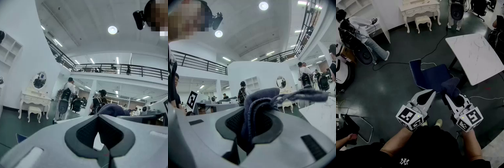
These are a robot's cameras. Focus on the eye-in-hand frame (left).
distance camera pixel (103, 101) roughly 1.34 metres
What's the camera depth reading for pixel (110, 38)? roughly 3.52 metres
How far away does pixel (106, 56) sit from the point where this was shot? roughly 5.30 metres
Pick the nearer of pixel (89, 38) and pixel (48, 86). pixel (48, 86)
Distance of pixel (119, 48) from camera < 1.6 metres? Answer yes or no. no
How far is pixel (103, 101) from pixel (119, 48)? roughly 4.41 metres
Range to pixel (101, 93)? roughly 1.47 metres
